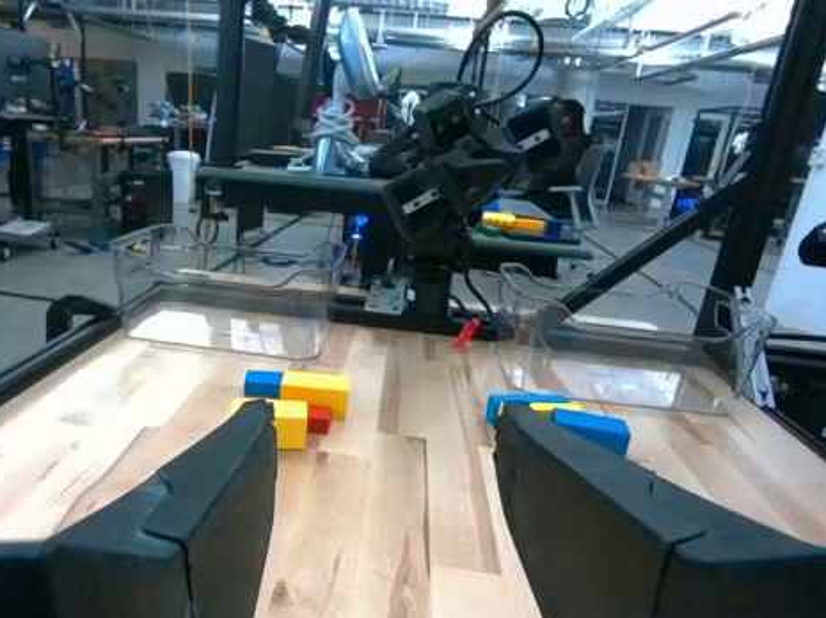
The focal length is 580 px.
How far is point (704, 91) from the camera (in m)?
4.48
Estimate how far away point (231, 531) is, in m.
0.07
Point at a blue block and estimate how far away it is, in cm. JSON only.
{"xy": [262, 380], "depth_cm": 54.6}
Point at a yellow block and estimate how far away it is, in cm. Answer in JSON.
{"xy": [320, 389], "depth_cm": 50.8}
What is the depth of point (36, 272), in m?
3.88
